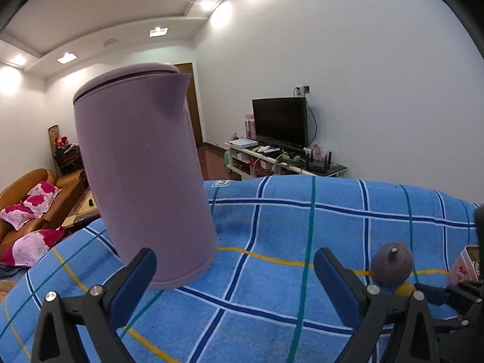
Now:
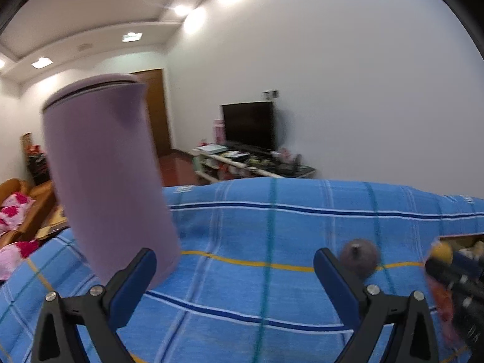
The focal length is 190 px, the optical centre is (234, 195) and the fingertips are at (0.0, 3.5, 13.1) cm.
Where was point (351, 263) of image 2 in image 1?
[386, 268]
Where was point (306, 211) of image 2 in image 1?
[343, 211]
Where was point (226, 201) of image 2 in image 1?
[264, 197]
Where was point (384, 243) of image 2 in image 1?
[417, 249]
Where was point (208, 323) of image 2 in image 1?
[244, 322]
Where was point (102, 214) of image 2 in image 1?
[139, 205]
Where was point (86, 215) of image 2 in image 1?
[120, 205]
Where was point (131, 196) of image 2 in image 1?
[171, 188]
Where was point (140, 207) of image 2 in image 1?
[180, 199]
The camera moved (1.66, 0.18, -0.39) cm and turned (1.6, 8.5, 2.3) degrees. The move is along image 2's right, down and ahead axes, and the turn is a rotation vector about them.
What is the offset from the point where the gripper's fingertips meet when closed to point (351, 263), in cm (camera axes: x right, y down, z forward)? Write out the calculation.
Match in image 1: (386, 268)
Lens distortion: too large to triangulate
Depth by eye ~ 16.3 cm
Right of the camera ~ 12.3 cm
Down from the camera ~ 7.1 cm
From the fingertips = (right, down, depth) - fingertips = (12.3, 7.1, 16.3) - (0.0, 3.5, 13.1) = (12.3, 3.6, 3.2) cm
Would the fingertips close on that exact spot? no
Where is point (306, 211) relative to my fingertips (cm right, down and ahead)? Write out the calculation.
Match in image 1: (343, 211)
Lens distortion: too large to triangulate
Depth by eye ~ 24.3 cm
Right of the camera ~ 9.8 cm
Down from the camera ~ 2.1 cm
From the fingertips = (right, down, depth) - fingertips = (9.8, 2.1, 24.3) - (0.0, 3.5, 13.1) = (9.8, -1.4, 11.2) cm
Would the fingertips close on that exact spot? no
